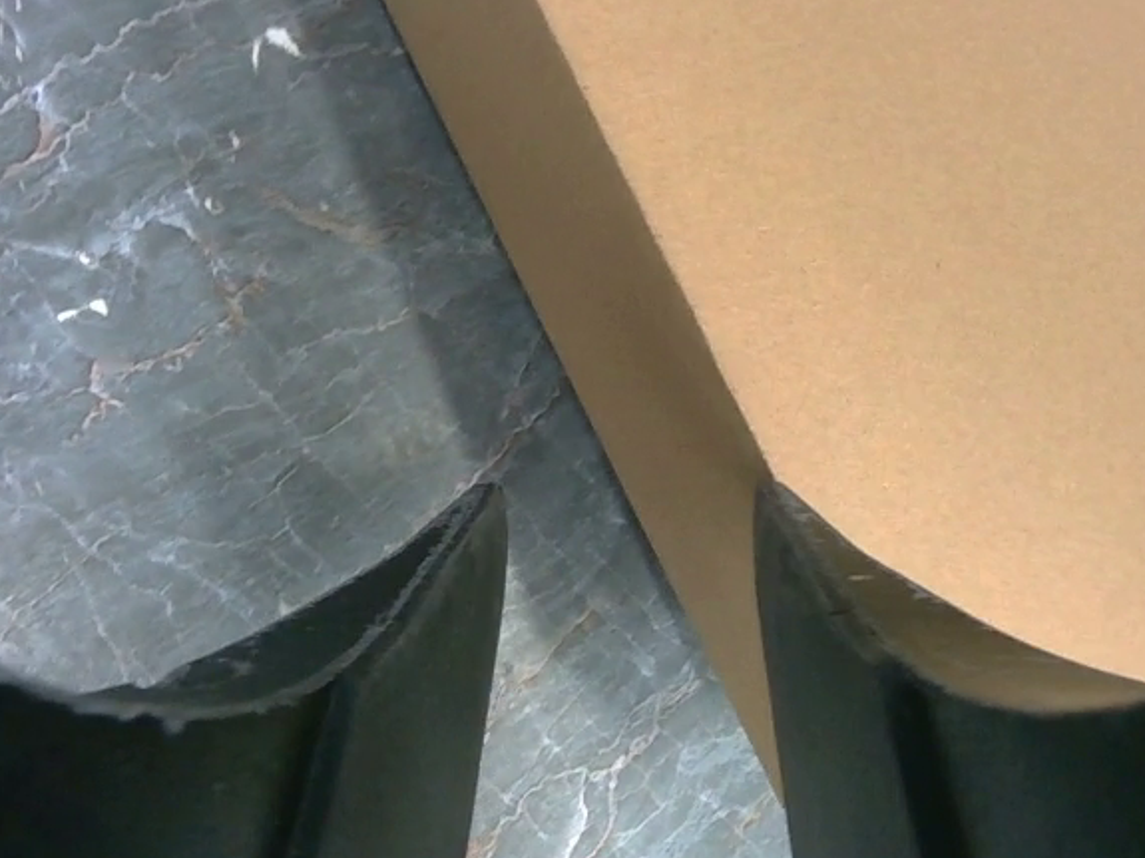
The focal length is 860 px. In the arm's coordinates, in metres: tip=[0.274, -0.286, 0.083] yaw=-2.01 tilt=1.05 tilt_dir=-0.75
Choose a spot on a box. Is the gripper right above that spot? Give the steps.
Box: at (881, 190)
Spot straight below the gripper: (485, 495)
Offset right in the picture ≈ 0.061 m
Offset up in the picture ≈ 0.065 m
Picture right, in the arm's axes = (cos(yaw), sin(yaw)) = (cos(-2.01), sin(-2.01)) = (-0.425, -0.905)
Picture up, in the arm's axes = (-sin(yaw), cos(yaw)) = (0.905, -0.425)
Move = offset right × picture right + offset up × picture up = 0.061 × (-0.425, -0.905) + 0.065 × (0.905, -0.425) = (0.033, -0.083) m
Goal = tip + move = (0.274, -0.286) + (0.033, -0.083) = (0.307, -0.369) m
Length of the move = √(0.033² + (-0.083)²) = 0.089 m
Lined up (within 0.02 m)? 0.089 ≥ 0.02, so no
